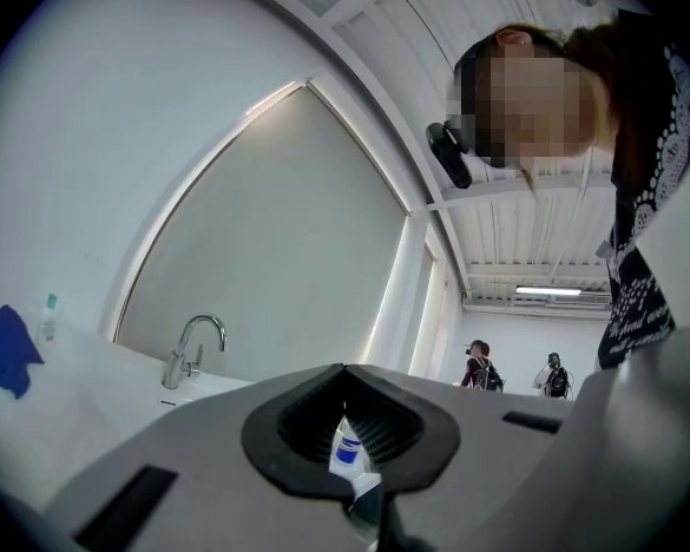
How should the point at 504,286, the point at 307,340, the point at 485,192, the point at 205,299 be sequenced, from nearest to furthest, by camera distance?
the point at 205,299
the point at 307,340
the point at 485,192
the point at 504,286

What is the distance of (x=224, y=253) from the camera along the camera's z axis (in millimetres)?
658

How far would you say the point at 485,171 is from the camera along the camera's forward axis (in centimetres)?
140.5

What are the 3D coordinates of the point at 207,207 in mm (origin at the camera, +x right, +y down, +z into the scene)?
(-558, -283, 593)

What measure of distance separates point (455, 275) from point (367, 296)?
252.1 cm

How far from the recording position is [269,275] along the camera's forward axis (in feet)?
2.657

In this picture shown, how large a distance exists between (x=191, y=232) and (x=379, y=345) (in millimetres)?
1461

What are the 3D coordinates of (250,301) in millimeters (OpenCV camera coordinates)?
(-423, 113, 741)

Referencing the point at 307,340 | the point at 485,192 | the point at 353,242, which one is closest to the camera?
the point at 307,340

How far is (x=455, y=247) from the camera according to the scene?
238.4 centimetres

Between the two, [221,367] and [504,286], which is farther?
[504,286]

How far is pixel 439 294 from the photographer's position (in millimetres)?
2526

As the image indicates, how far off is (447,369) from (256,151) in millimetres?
4242

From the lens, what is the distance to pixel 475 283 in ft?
11.006

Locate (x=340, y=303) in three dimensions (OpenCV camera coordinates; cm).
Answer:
(-3.1, 18.3, 116.9)

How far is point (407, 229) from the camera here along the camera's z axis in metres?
1.846

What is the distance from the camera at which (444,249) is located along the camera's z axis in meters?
2.423

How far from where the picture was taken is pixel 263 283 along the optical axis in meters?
0.788

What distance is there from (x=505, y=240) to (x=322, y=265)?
274.4 centimetres

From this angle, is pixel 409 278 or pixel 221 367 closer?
pixel 221 367

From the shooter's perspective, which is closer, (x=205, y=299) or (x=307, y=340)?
(x=205, y=299)

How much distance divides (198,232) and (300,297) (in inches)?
22.43

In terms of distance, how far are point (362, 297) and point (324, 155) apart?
103.9 cm
